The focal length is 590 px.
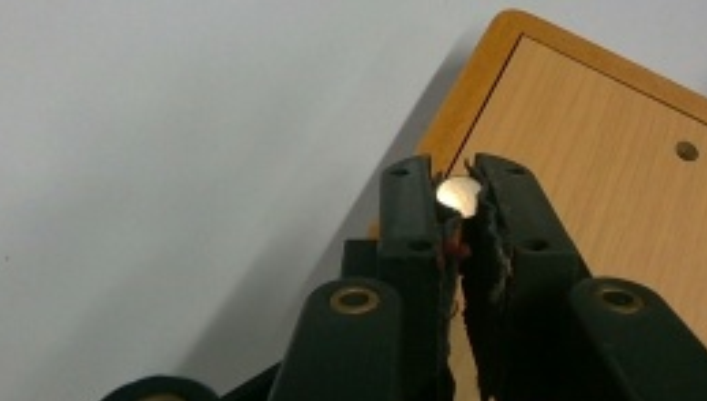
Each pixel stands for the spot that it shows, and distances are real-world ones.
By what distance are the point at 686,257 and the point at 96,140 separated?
0.145 metres

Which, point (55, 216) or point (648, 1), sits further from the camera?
point (648, 1)

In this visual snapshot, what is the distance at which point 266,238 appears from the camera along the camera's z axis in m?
0.146

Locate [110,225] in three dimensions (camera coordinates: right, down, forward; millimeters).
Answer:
(-57, 6, 145)

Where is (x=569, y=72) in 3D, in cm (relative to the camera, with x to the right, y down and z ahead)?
(5.6, -3.3, 14.9)

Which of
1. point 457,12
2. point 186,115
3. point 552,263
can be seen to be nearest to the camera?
point 552,263

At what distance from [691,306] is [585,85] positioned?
0.059m

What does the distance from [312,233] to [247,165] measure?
0.083 feet

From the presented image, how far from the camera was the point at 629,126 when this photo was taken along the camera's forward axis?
0.143 metres

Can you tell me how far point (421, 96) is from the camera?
6.66 inches

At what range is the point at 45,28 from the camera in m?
0.168

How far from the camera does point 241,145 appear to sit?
0.515ft

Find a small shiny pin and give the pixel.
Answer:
(459,195)

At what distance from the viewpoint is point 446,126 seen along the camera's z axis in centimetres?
13.9

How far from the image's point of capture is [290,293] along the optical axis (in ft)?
0.462

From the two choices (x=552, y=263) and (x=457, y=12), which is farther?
(x=457, y=12)

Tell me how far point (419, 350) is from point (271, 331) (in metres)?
0.070

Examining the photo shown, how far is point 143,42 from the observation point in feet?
0.553
